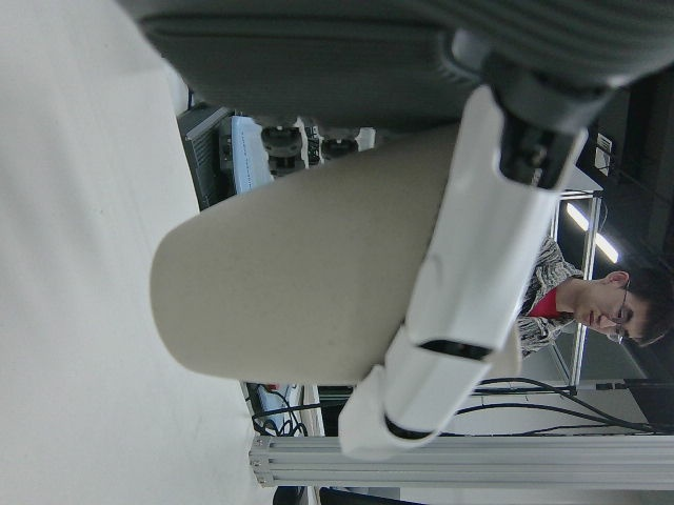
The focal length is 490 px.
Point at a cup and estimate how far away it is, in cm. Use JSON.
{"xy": [295, 279], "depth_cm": 11.2}
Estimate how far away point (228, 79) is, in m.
0.086
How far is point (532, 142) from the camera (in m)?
0.071
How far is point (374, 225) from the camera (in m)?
0.107
